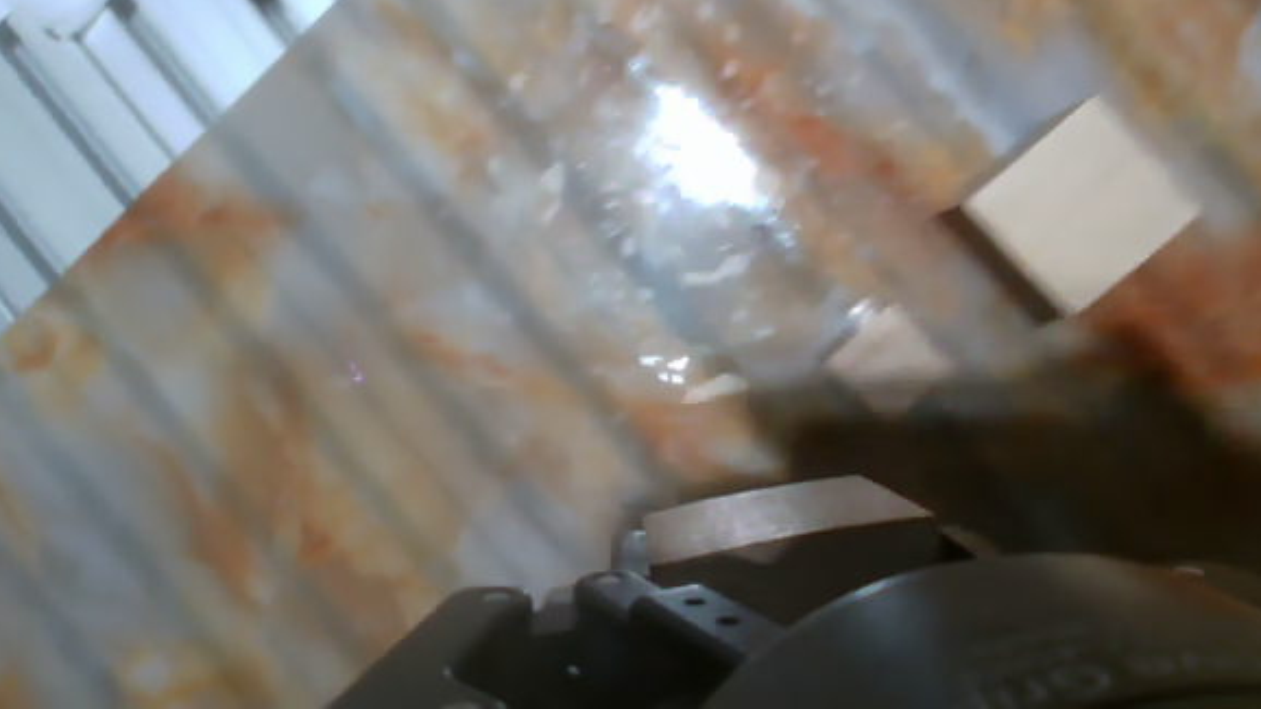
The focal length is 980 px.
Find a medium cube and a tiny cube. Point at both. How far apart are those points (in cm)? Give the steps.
Medium cube: at (1076, 201), depth ≈ 30.4 cm
Tiny cube: at (889, 352), depth ≈ 32.7 cm
Offset across the image ≈ 6.9 cm
Depth offset = 32.7 − 30.4 = 2.3 cm
Total distance = √(offset across the image² + depth offset²) = √(6.9² + 2.3²) = 7.3 cm
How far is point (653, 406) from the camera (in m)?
0.366
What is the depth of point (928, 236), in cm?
35.4
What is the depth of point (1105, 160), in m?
0.303
